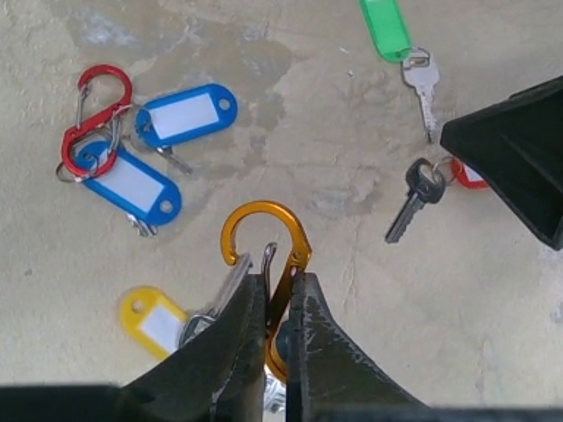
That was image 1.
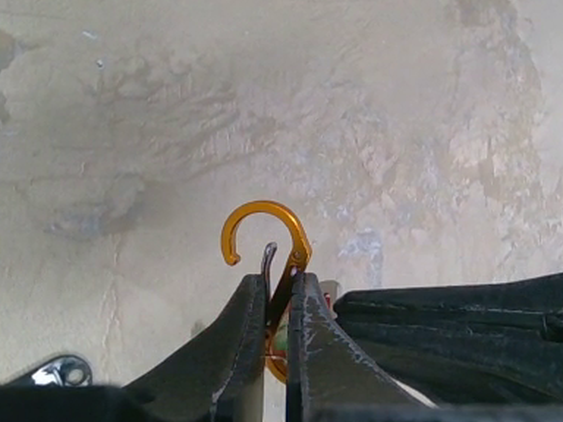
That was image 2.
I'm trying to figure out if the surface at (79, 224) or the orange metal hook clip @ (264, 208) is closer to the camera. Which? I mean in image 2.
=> orange metal hook clip @ (264, 208)
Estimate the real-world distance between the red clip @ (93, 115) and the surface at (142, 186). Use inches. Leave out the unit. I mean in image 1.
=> 1.5
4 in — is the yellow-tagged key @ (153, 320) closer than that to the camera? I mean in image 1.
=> No
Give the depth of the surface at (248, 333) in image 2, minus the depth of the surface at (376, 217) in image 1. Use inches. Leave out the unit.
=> -7.8
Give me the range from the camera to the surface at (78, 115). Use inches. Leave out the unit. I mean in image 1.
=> 9.7
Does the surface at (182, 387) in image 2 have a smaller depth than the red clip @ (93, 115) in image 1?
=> Yes
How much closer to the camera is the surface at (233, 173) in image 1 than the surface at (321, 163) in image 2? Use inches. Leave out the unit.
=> 1.9
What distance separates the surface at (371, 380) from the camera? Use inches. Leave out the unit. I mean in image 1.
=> 3.1
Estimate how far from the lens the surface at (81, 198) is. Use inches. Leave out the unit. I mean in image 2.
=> 9.7
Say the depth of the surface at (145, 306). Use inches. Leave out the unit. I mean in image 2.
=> 10.1
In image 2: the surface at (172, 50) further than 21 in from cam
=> No
